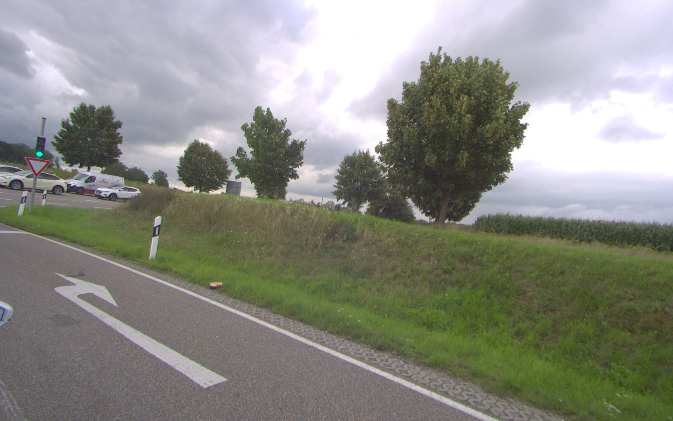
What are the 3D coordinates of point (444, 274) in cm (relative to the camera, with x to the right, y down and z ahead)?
(222, 110, 723)

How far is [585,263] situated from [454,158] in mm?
10305

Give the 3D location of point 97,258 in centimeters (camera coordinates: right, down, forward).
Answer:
(-527, 82, 760)

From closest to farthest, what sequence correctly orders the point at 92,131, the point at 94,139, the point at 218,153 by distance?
1. the point at 92,131
2. the point at 94,139
3. the point at 218,153

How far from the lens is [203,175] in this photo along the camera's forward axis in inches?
2378

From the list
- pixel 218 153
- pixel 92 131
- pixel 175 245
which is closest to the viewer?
pixel 175 245

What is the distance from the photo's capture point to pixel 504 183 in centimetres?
1860

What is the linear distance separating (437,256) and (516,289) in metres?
1.84

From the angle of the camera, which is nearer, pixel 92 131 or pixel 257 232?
pixel 257 232

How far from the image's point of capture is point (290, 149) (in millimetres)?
22220

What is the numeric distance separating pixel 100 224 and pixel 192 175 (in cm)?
4845

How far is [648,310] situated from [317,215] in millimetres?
8054

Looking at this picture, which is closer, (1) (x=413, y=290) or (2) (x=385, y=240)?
(1) (x=413, y=290)

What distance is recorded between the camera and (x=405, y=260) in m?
7.99

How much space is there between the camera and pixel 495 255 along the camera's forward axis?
730cm

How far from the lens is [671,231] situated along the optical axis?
18777mm

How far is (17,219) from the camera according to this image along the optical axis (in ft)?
38.7

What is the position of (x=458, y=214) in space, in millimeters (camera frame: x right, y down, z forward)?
(12529, -525, 35891)

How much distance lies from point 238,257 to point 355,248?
326cm

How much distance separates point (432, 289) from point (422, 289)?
188mm

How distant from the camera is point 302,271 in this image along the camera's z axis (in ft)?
27.9

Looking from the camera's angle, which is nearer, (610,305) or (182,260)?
(610,305)

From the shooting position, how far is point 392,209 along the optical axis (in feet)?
209
